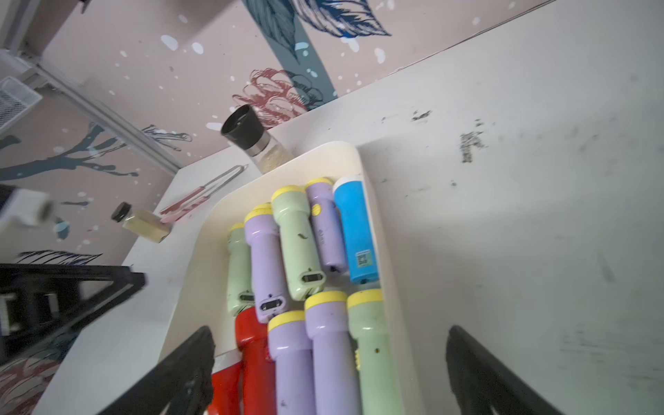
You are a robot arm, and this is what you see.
From the camera, how far is the spot at (344, 135) in millimeters?
Answer:
about 418 millimeters
which one is more distant the spot at (91, 126) or the spot at (275, 395)
Answer:
the spot at (91, 126)
Please report the distance between the lens and the spot at (487, 311). Give it in millimeters.
Answer:
about 193 millimeters
Range to the spot at (279, 358) in millimeters?
Answer:
about 219 millimeters
Estimate the distance from the camera to the spot at (450, 138). Give it in millimeters.
Answer:
about 301 millimeters
Length of the straight line joining the spot at (91, 126) and the spot at (450, 138) in millimeters?
Answer:
about 909 millimeters
